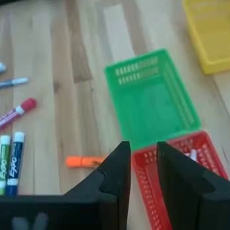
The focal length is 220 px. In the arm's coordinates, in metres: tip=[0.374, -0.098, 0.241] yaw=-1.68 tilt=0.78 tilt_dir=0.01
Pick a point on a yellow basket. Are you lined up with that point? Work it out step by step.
Yellow basket: pixel (228, 30)
Going straight down, the gripper lands at: (148, 187)
Gap right in the picture ≈ 0.172 m
Gap up in the picture ≈ 0.295 m
Picture right, in the arm's axes = (cos(yaw), sin(yaw)) = (cos(-1.68), sin(-1.68)) = (-0.109, -0.994)
Picture up, in the arm's axes = (-sin(yaw), cos(yaw)) = (0.994, -0.109)
Move = gap right · picture right + gap up · picture up = 0.172 · (-0.109, -0.994) + 0.295 · (0.994, -0.109) = (0.274, -0.203) m
Target = tip + move = (0.374, -0.098) + (0.274, -0.203) = (0.648, -0.301) m
Distance to move = √(0.274² + (-0.203)²) = 0.341 m
Lined up (within 0.02 m)? 0.341 ≥ 0.02, so no
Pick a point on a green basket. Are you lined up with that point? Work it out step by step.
Green basket: pixel (152, 102)
Going straight down, the gripper lands at: (148, 187)
Gap right in the picture ≈ 0.012 m
Gap up in the picture ≈ 0.148 m
Picture right, in the arm's axes = (cos(yaw), sin(yaw)) = (cos(-1.68), sin(-1.68)) = (-0.109, -0.994)
Picture up, in the arm's axes = (-sin(yaw), cos(yaw)) = (0.994, -0.109)
Move = gap right · picture right + gap up · picture up = 0.012 · (-0.109, -0.994) + 0.148 · (0.994, -0.109) = (0.146, -0.028) m
Target = tip + move = (0.374, -0.098) + (0.146, -0.028) = (0.520, -0.126) m
Distance to move = √(0.146² + (-0.028)²) = 0.149 m
Lined up (within 0.02 m)? 0.149 ≥ 0.02, so no
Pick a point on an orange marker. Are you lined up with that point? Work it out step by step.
Orange marker: pixel (83, 162)
Going straight down, the gripper lands at: (148, 187)
Gap right in the picture ≈ -0.105 m
Gap up in the picture ≈ 0.041 m
Picture right, in the arm's axes = (cos(yaw), sin(yaw)) = (cos(-1.68), sin(-1.68)) = (-0.109, -0.994)
Picture up, in the arm's axes = (-sin(yaw), cos(yaw)) = (0.994, -0.109)
Move = gap right · picture right + gap up · picture up = -0.105 · (-0.109, -0.994) + 0.041 · (0.994, -0.109) = (0.052, 0.100) m
Target = tip + move = (0.374, -0.098) + (0.052, 0.100) = (0.426, 0.002) m
Distance to move = √(0.052² + 0.100²) = 0.113 m
Lined up (within 0.02 m)? 0.113 ≥ 0.02, so no
